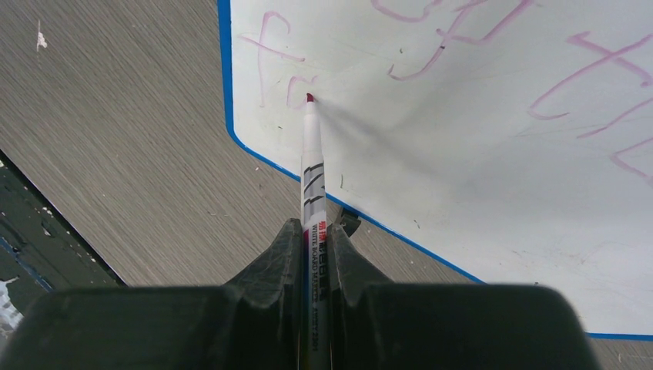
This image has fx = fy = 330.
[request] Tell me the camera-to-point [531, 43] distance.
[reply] about 10 cm
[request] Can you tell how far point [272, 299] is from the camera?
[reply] about 7 cm
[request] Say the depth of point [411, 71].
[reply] about 12 cm
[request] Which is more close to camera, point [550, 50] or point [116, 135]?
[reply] point [550, 50]
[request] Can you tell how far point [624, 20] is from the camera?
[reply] about 8 cm
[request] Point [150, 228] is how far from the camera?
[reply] about 29 cm
